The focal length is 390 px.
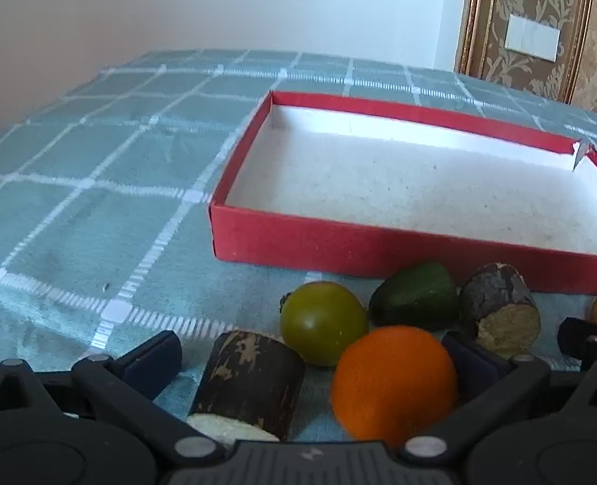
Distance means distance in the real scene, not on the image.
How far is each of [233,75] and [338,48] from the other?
429 millimetres

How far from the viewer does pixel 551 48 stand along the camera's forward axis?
2.492 feet

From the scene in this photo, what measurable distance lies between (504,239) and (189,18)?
793 millimetres

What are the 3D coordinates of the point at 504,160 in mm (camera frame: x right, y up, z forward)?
(190, 76, 322)

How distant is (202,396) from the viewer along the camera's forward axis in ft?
0.37

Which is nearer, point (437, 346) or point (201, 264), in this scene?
point (437, 346)

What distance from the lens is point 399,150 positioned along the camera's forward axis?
12.29 inches

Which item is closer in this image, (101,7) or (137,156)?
(137,156)

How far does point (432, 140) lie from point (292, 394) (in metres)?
0.28

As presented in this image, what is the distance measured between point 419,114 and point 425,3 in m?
0.66

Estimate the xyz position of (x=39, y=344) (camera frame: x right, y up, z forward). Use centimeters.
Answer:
(-12.0, -4.7, 14.9)

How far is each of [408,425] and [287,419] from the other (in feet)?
0.12

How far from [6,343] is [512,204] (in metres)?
0.33

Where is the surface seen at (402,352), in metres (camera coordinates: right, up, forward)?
(0.031, -0.033, 0.113)

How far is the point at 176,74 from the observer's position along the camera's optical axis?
0.50 metres

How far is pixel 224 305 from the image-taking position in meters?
0.18

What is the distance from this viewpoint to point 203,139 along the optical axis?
0.32 metres

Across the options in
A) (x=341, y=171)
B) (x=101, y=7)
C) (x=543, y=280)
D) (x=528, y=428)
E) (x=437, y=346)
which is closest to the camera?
(x=528, y=428)

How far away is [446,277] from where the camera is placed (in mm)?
160

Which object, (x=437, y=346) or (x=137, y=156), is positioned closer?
(x=437, y=346)

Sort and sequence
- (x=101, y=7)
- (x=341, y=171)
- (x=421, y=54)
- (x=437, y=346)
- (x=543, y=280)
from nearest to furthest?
(x=437, y=346) → (x=543, y=280) → (x=341, y=171) → (x=101, y=7) → (x=421, y=54)

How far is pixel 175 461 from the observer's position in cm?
5.8

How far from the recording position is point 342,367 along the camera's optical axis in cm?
12.0
